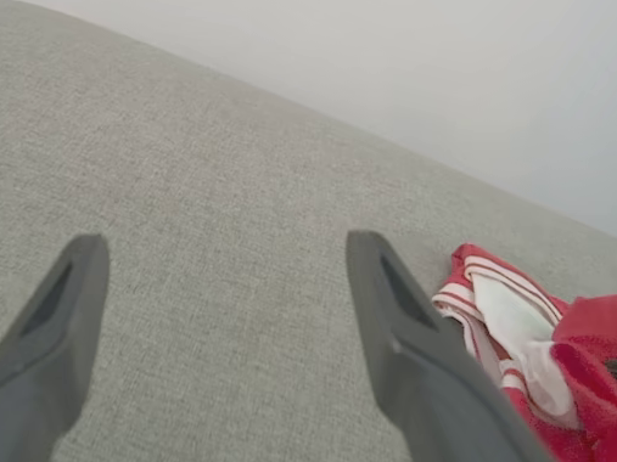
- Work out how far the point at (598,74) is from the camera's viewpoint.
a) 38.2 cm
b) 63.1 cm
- b)
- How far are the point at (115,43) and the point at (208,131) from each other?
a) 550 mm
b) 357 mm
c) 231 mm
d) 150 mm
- d)
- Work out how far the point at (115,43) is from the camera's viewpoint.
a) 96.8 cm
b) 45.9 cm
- b)
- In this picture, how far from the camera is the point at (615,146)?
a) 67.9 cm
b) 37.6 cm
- a)
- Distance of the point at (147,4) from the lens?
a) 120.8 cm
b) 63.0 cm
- b)
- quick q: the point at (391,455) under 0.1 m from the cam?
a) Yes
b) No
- b)
